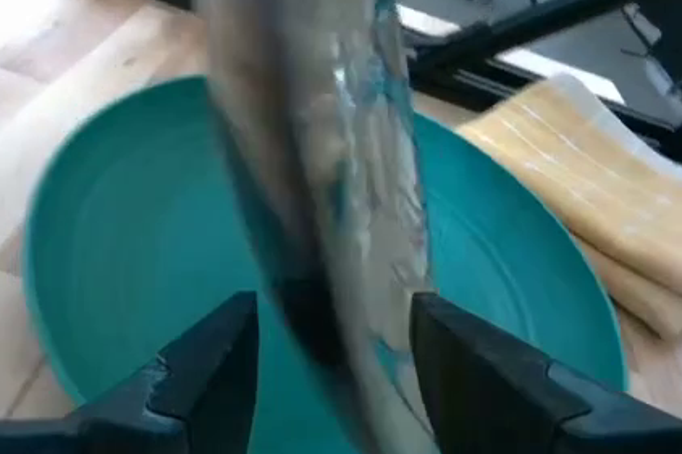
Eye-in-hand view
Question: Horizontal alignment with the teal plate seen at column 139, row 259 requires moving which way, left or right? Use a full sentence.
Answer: For alignment with the teal plate seen at column 139, row 259, the direction of travel is left.

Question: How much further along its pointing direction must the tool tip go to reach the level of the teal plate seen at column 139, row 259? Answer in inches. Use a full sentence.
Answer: The gripper's remaining advance to be level with the teal plate seen at column 139, row 259 is 4.0in.

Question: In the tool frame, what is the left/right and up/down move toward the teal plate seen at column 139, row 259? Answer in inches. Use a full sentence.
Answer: In the gripper's own frame, pointing the fingers straight at the teal plate seen at column 139, row 259 calls for a shift of 2.8in to the left and 1.3in down.

